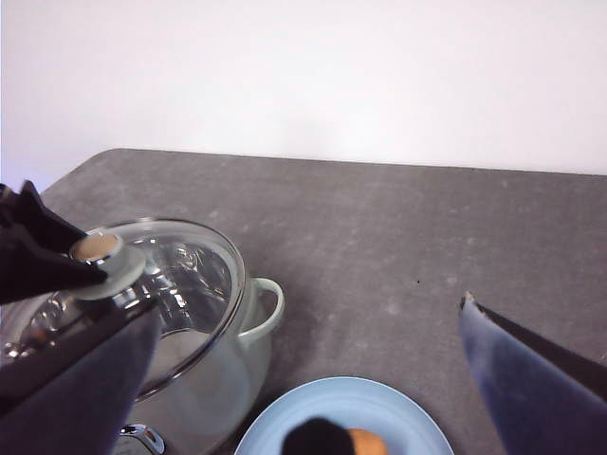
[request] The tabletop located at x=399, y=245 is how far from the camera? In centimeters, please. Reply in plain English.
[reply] Somewhere near 61.4 cm.
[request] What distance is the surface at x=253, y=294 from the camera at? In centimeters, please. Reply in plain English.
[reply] 40.5 cm.
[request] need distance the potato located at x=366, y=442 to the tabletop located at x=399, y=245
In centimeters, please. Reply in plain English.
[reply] Around 31.2 cm.
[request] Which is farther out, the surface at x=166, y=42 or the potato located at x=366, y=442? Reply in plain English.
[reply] The surface at x=166, y=42 sits farther back.
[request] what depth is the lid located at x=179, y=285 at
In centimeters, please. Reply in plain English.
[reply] The depth is 50.3 cm.
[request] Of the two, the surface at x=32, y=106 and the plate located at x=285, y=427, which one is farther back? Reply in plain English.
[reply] I think the surface at x=32, y=106.
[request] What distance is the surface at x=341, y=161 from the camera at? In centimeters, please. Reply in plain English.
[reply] It's roughly 82.1 cm from the lens.
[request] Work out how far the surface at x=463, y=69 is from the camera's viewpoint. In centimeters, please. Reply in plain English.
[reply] Its depth is about 65.0 cm.
